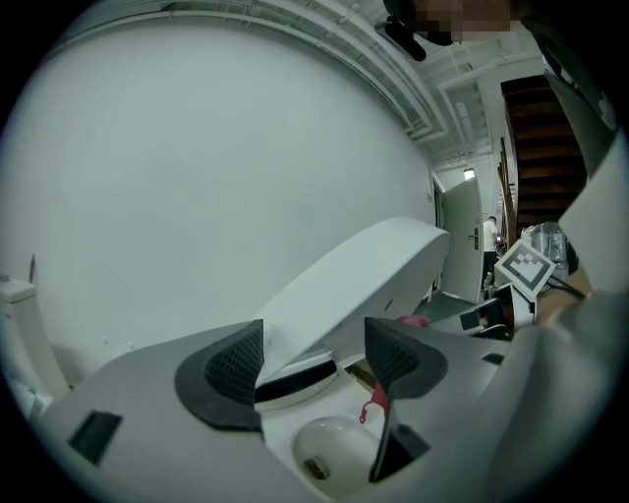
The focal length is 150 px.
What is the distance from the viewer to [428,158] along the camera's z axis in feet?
6.212

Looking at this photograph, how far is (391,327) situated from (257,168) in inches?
27.99

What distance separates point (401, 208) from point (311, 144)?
97.6 cm

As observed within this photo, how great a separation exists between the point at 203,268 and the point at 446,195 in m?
3.828

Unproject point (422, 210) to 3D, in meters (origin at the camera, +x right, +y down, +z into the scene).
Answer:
(1.296, -0.485, 1.533)

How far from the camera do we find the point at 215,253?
50.4cm

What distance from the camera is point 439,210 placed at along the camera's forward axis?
8.159ft

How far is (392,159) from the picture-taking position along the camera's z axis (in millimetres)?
1181

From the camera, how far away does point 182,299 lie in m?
0.431

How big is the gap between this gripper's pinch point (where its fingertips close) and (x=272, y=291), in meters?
0.561

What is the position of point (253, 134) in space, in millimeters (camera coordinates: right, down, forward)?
(-285, -541, 552)

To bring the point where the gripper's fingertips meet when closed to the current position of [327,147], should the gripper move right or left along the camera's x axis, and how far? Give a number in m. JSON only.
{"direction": "right", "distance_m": 0.069}

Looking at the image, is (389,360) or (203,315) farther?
(203,315)

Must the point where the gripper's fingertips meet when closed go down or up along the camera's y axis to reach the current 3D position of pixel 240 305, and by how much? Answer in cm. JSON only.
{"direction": "down", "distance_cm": 16.9}

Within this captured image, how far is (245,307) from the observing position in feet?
1.833

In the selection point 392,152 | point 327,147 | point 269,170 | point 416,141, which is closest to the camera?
point 269,170

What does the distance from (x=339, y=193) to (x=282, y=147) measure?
393 millimetres

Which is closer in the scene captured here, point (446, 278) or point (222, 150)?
point (222, 150)

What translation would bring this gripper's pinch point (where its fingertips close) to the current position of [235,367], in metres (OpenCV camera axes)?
(-0.045, 0.002, -0.056)

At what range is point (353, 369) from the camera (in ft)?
3.076

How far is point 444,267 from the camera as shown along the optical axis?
2.368 metres

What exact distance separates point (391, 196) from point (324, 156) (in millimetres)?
698

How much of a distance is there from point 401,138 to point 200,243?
7.030 ft

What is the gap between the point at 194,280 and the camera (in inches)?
18.06

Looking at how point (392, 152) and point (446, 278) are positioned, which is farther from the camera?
point (446, 278)

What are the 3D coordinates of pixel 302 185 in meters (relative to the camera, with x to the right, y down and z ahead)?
(-0.062, -0.325, 0.695)

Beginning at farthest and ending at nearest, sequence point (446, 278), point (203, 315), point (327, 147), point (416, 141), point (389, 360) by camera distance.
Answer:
point (446, 278)
point (416, 141)
point (327, 147)
point (203, 315)
point (389, 360)
